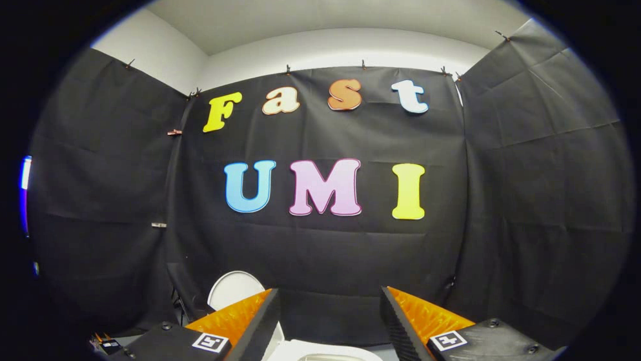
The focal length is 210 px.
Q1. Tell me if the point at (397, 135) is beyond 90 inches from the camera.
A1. No

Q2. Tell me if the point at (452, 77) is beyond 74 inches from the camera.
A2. No

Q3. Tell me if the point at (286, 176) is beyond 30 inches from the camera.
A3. Yes

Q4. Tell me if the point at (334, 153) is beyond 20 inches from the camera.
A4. Yes

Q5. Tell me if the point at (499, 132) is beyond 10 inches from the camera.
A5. Yes

